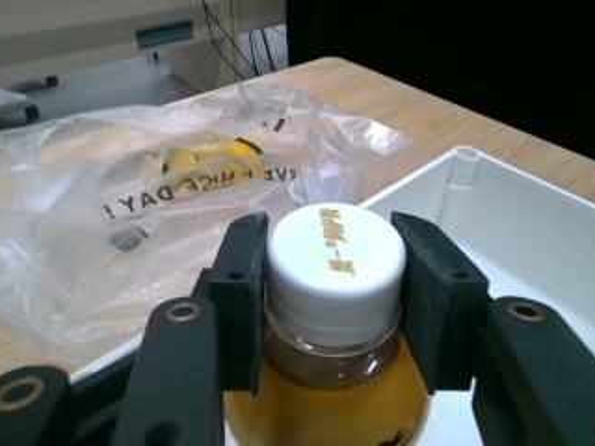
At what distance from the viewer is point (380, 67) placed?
1575 millimetres

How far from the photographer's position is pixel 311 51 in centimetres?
145.3

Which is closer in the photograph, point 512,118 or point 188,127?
point 188,127

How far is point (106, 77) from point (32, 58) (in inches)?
32.93

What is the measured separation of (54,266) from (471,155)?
28.0cm

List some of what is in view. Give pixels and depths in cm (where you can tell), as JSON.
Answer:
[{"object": "tray", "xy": [542, 231], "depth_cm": 28.1}, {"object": "white cap", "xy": [335, 251]}]

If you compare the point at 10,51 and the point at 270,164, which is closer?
the point at 270,164

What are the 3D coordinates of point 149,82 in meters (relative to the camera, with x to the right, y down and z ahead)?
(-0.718, -0.681, 1.935)

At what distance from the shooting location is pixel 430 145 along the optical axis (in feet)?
1.514

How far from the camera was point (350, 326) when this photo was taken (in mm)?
75

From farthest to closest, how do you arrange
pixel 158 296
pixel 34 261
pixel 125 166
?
pixel 125 166 > pixel 34 261 > pixel 158 296

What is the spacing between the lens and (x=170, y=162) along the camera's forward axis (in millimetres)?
345

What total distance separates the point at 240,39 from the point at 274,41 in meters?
0.216

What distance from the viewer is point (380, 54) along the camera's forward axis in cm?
154.0

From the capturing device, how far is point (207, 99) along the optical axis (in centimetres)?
34.1

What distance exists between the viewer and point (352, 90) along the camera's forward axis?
0.566m

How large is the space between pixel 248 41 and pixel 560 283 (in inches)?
66.21

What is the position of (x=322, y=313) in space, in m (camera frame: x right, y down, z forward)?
(0.005, 0.016, 0.074)
